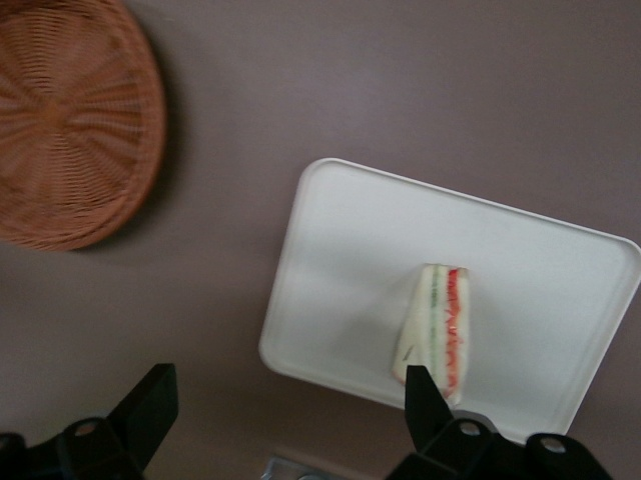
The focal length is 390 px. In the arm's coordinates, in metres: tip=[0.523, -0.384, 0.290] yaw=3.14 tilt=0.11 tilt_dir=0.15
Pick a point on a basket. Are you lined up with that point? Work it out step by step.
Basket: at (83, 100)
Going straight down, the gripper lands at: (338, 245)
Offset right in the image ≈ -0.277 m
Offset up in the image ≈ 0.165 m
Image right, in the arm's axes = (cos(yaw), sin(yaw)) = (cos(3.14), sin(3.14)) = (-1.000, 0.002)
Image up, in the arm's axes = (-sin(yaw), cos(yaw)) = (-0.002, -1.000)
Move = offset right * image right + offset up * image up = -0.277 * (-1.000, 0.002) + 0.165 * (-0.002, -1.000) = (0.277, -0.166) m
Target = tip + move = (0.523, -0.384) + (0.277, -0.166) = (0.800, -0.550) m
Length of the move = sqrt(0.277^2 + (-0.166)^2) = 0.323 m
Lined up (within 0.02 m)? 0.323 >= 0.02, so no
